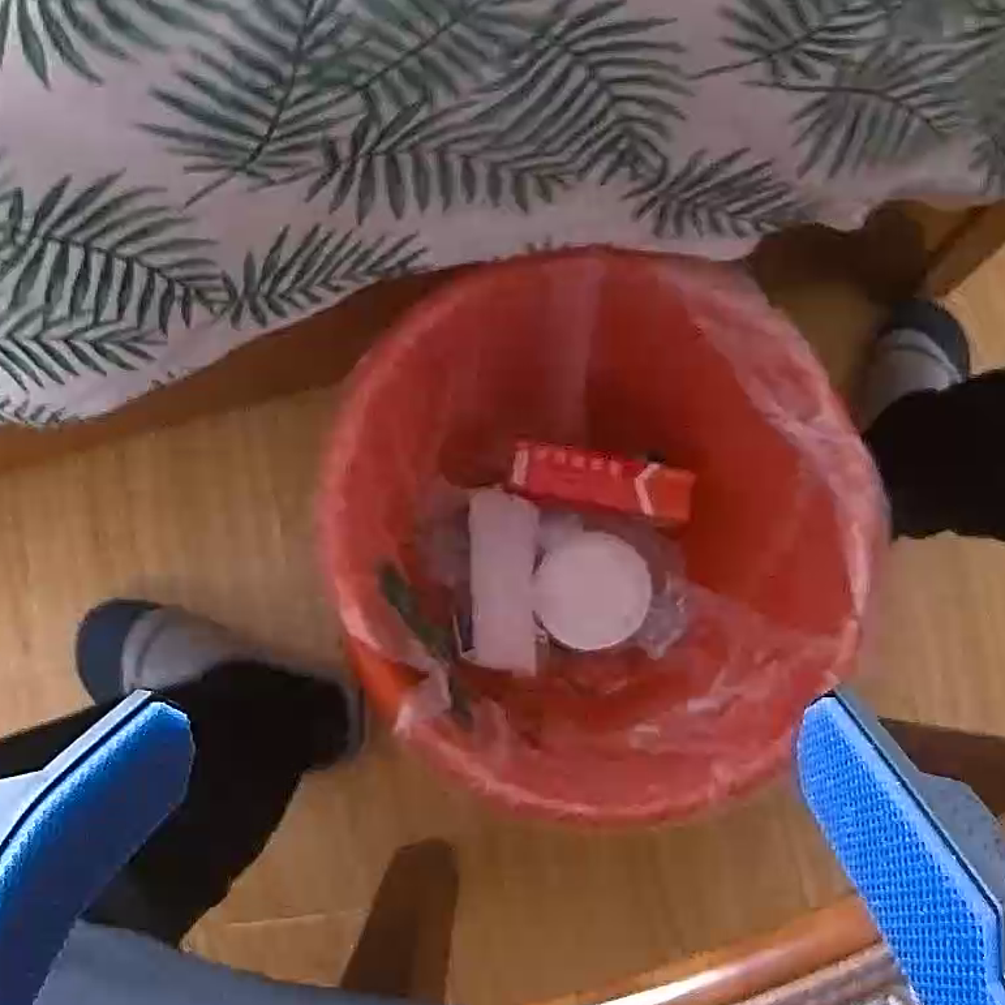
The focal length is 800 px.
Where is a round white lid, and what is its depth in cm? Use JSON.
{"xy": [597, 593], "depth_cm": 59.7}
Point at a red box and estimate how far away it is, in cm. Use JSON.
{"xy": [604, 480], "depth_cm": 59.7}
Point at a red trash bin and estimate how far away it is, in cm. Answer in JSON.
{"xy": [781, 416], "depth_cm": 41.8}
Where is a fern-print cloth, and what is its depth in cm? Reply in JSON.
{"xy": [349, 67], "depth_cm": 24.8}
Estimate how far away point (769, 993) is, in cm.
21.9
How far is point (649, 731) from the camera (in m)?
0.423
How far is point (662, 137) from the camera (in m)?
0.324
